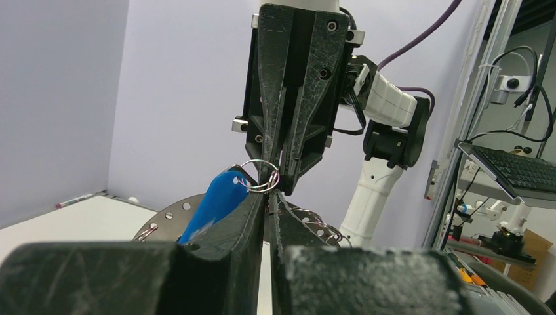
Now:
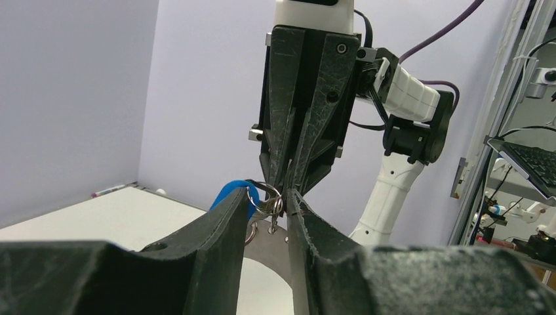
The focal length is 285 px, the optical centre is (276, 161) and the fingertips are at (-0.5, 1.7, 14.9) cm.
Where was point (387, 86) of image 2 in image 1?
[367, 93]
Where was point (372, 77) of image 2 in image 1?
[352, 81]
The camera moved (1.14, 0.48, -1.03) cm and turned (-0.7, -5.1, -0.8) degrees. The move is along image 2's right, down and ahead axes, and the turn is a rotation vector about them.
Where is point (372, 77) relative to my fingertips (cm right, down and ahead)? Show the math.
Match in image 1: (352, 81)
Lens distortion: small
With the camera's turn undone = (352, 81) rotated by (0.7, 5.1, 0.8) degrees = (381, 76)
Parallax in x = 381 − 372 = 9 px, too small to triangulate
Estimated depth ≈ 30.9 cm
Right of the camera = (x − centre x) × depth ÷ focal length = (372 − 276) × 30.9 ÷ 285 = 10.4 cm
Down from the camera = (y − centre y) × depth ÷ focal length = (77 − 161) × 30.9 ÷ 285 = -9.1 cm
Offset = (right, down, depth) − fingertips = (10.4, -9.1, 30.9) − (-0.5, 1.7, 14.9) = (10.9, -10.8, 16.0) cm
Would closing now pinch that exact spot? no
